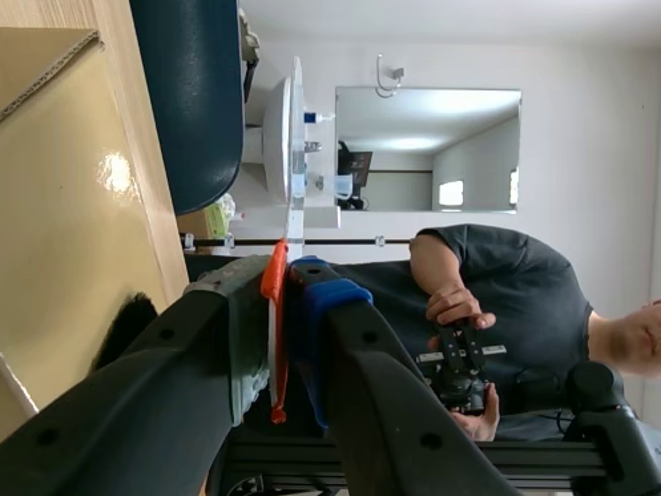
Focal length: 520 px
Identify the one closer to the camera: the spot at <476, 210> or the spot at <234, 4>.
Options: the spot at <234, 4> | the spot at <476, 210>
Answer: the spot at <234, 4>
For this image, determine the depth of the spot at <237, 229>.
Options: 260 centimetres | 168 centimetres
Answer: 260 centimetres
The spot at <657, 39> from the spot at <351, 204>, distance?
Options: 170 centimetres | 331 centimetres
Answer: 170 centimetres
Estimate the distance between the camera and the spot at <351, 204>.
Options: 297 centimetres | 193 centimetres | 457 centimetres
Answer: 297 centimetres
